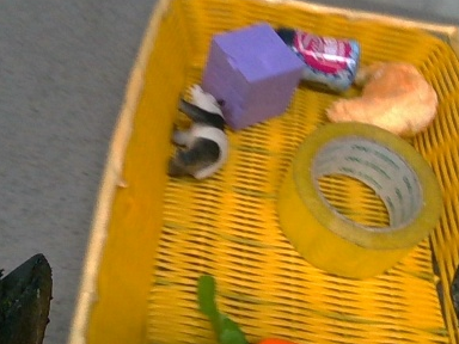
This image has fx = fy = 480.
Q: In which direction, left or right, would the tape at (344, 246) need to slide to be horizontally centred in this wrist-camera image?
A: left
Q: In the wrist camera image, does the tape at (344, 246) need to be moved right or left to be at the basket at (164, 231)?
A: left
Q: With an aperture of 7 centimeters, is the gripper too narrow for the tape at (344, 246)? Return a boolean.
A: true
